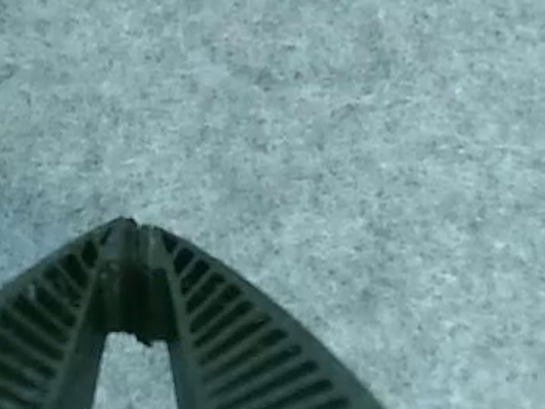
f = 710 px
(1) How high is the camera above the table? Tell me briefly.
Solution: It's 15.5 centimeters up.
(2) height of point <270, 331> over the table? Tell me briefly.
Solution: Its height is 5.5 centimeters.
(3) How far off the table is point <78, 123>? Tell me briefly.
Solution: Its height is 0.0 centimeters.
